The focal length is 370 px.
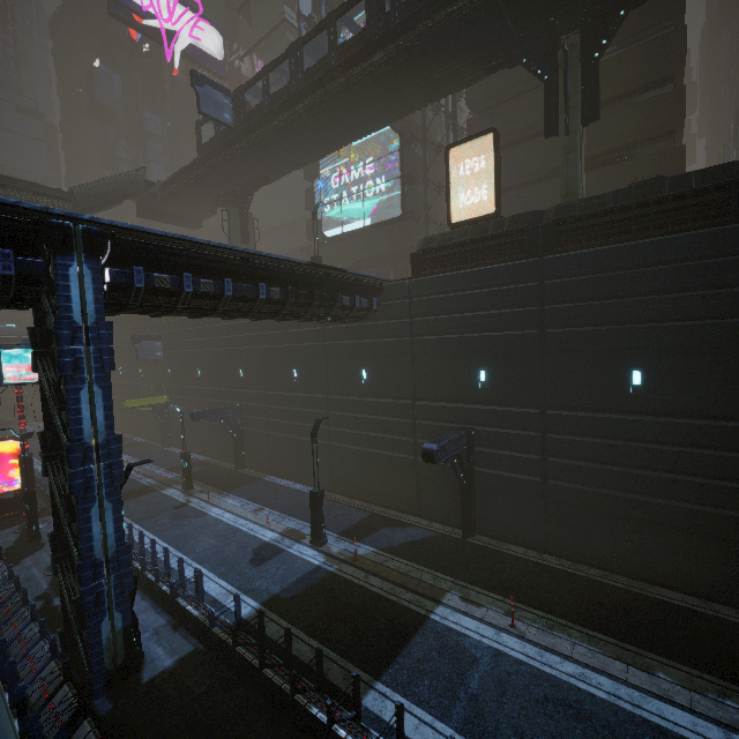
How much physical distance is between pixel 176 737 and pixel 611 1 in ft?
93.7

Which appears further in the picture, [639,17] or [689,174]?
[639,17]

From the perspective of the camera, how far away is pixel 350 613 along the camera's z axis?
12.2 meters

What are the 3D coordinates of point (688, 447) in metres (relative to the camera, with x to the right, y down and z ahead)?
(10.52, 2.57, 12.18)

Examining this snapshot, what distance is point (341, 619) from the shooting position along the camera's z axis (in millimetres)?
11945

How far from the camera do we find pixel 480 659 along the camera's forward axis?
1020 cm

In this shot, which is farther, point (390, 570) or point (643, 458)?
point (390, 570)

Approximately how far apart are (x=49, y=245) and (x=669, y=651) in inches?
754

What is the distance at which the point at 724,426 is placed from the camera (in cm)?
1147

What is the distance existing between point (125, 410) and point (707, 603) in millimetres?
48896

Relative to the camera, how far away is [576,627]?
11.2 metres

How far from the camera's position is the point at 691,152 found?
66250 millimetres

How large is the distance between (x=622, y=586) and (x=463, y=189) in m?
36.3

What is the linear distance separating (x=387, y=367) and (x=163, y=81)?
238 feet

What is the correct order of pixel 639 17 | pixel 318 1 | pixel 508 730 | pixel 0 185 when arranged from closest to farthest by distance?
pixel 508 730
pixel 639 17
pixel 0 185
pixel 318 1

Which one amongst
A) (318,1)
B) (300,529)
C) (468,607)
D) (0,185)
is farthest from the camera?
(318,1)

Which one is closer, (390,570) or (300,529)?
(390,570)

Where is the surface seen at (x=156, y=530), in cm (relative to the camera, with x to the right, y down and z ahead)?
(-1070, 809, 1856)

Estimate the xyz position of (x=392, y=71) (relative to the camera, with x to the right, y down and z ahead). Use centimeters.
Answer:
(119, -1573, 1947)

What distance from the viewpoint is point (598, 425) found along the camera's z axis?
44.4ft

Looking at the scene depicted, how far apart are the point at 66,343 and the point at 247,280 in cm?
575

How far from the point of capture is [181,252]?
10867mm

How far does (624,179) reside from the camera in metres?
21.1
